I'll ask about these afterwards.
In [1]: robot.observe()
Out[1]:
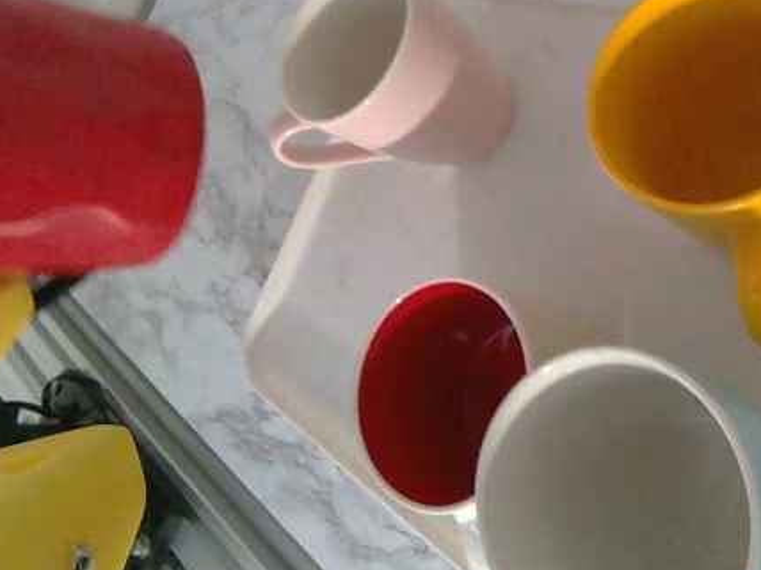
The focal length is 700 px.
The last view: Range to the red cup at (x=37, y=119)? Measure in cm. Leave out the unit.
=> 18
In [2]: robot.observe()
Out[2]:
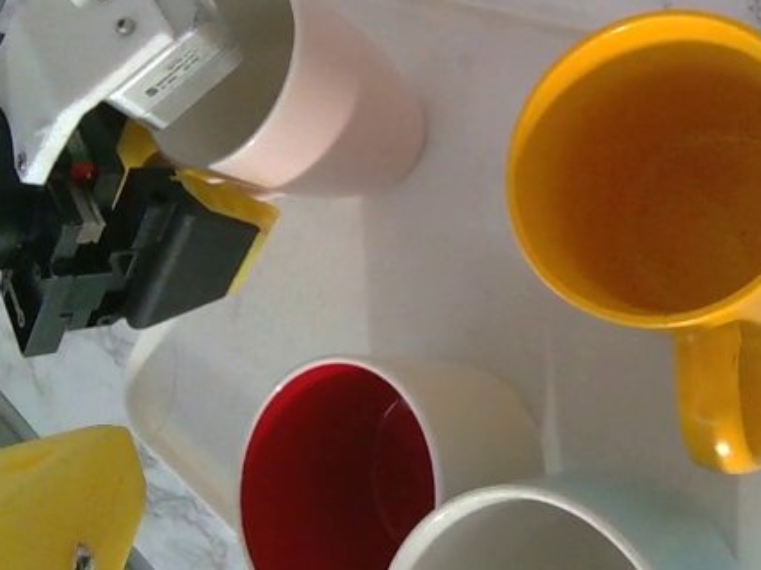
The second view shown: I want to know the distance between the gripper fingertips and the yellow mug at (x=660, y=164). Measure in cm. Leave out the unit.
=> 19
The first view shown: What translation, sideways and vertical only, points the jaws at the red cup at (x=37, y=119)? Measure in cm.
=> left 12 and up 1
